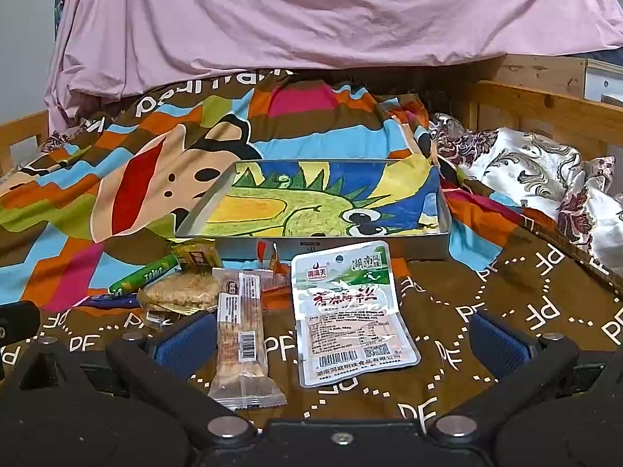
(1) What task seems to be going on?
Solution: The gripper seems to be about to pick up one of the packaged items on the colourful bedding, perhaps to put it in the tray.
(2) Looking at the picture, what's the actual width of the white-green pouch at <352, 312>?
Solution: ~0.098m
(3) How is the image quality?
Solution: The scene is well lit and fairly clear, though the fine print is a little soft.
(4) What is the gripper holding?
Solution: Nothing; its jaws are open
